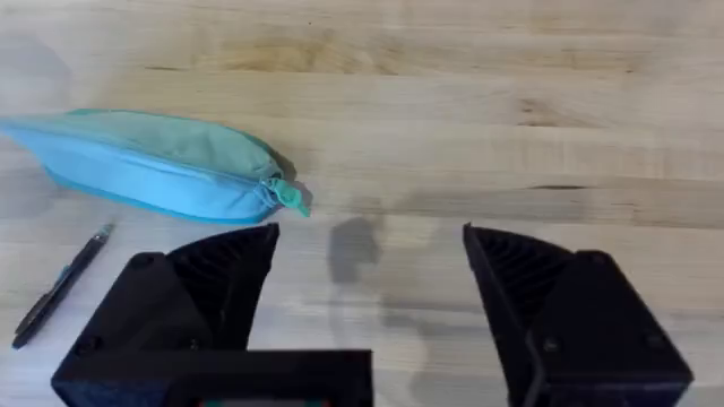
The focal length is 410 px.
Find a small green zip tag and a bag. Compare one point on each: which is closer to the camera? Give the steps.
Small green zip tag: at (287, 192), depth ≈ 36.4 cm
Bag: at (177, 165), depth ≈ 32.0 cm
Compare the depths: 32.0 < 36.4
Closer to the camera: bag
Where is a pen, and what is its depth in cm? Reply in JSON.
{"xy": [46, 304], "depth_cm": 39.7}
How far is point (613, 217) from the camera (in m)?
0.39
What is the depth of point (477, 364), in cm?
38.7
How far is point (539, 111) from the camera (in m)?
0.40
